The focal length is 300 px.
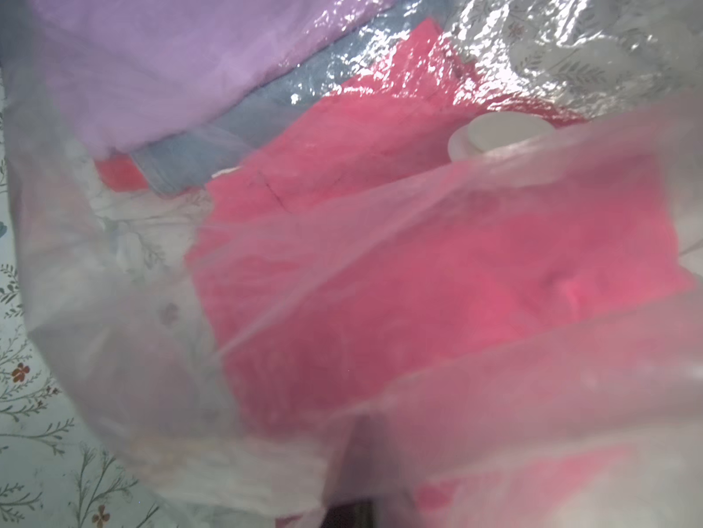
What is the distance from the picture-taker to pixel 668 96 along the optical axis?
178 millimetres

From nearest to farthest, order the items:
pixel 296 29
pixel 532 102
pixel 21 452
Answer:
pixel 296 29 → pixel 532 102 → pixel 21 452

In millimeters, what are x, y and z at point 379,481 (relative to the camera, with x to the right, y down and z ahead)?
(7, 47, 68)

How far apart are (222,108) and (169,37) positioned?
0.039 m

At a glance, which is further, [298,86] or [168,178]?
[168,178]

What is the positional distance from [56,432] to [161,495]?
10.0 cm

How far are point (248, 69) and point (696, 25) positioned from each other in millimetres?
298

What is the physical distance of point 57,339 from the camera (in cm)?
23.6

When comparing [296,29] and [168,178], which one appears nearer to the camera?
[296,29]

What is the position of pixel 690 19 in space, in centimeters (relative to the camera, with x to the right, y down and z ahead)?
(23.5, -15.8, 18.8)

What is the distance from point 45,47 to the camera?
17.5 centimetres

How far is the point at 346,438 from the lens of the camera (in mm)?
178

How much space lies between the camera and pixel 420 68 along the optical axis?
0.574 ft

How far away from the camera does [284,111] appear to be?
0.592 feet

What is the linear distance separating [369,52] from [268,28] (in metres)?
0.056

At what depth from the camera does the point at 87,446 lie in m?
0.218

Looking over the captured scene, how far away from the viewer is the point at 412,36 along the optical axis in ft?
0.561
